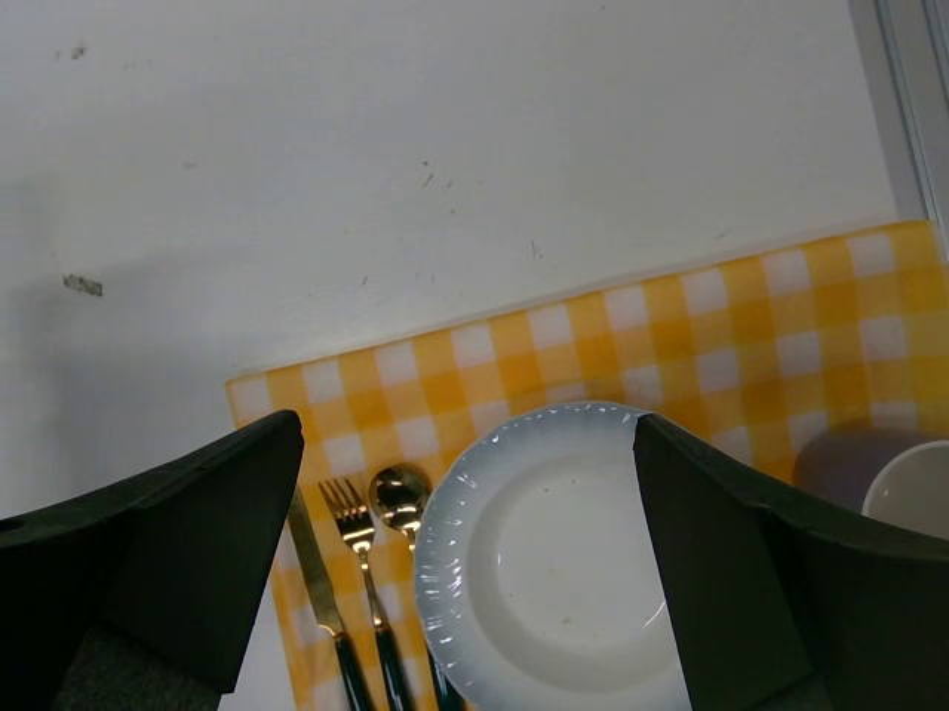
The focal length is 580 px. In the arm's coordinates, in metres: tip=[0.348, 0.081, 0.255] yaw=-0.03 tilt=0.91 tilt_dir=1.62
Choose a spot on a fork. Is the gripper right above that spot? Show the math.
Fork: pixel (347, 507)
Going straight down, the gripper lands at: (517, 395)
Offset right in the image: about -0.113 m
Offset up in the image: about -0.075 m
Image right, in the arm's axes = (cos(yaw), sin(yaw)) = (cos(-0.03), sin(-0.03)) = (1.000, -0.030)
Image up, in the arm's axes = (-sin(yaw), cos(yaw)) = (0.030, 1.000)
Move = offset right * image right + offset up * image up = -0.113 * (1.000, -0.030) + (-0.075) * (0.030, 1.000) = (-0.115, -0.072) m
Target = tip + move = (0.348, 0.081) + (-0.115, -0.072) = (0.233, 0.009) m
Length of the move = sqrt((-0.115)^2 + (-0.072)^2) = 0.136 m
Lined up (within 0.02 m)? 0.136 >= 0.02, so no
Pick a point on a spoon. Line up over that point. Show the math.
Spoon: pixel (401, 489)
Going straight down, the gripper lands at: (517, 395)
Offset right in the image: about -0.075 m
Offset up in the image: about -0.061 m
Image right, in the arm's axes = (cos(yaw), sin(yaw)) = (cos(-0.03), sin(-0.03)) = (1.000, -0.030)
Image up, in the arm's axes = (-sin(yaw), cos(yaw)) = (0.030, 1.000)
Move = offset right * image right + offset up * image up = -0.075 * (1.000, -0.030) + (-0.061) * (0.030, 1.000) = (-0.077, -0.059) m
Target = tip + move = (0.348, 0.081) + (-0.077, -0.059) = (0.271, 0.022) m
Length of the move = sqrt((-0.077)^2 + (-0.059)^2) = 0.097 m
Lined up already (within 0.02 m)? 0.097 >= 0.02, so no
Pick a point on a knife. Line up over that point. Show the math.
Knife: pixel (301, 529)
Going straight down, the gripper lands at: (517, 395)
Offset right in the image: about -0.144 m
Offset up in the image: about -0.091 m
Image right, in the arm's axes = (cos(yaw), sin(yaw)) = (cos(-0.03), sin(-0.03)) = (1.000, -0.030)
Image up, in the arm's axes = (-sin(yaw), cos(yaw)) = (0.030, 1.000)
Move = offset right * image right + offset up * image up = -0.144 * (1.000, -0.030) + (-0.091) * (0.030, 1.000) = (-0.147, -0.087) m
Target = tip + move = (0.348, 0.081) + (-0.147, -0.087) = (0.201, -0.006) m
Length of the move = sqrt((-0.147)^2 + (-0.087)^2) = 0.171 m
Lined up already (within 0.02 m)? 0.171 >= 0.02, so no
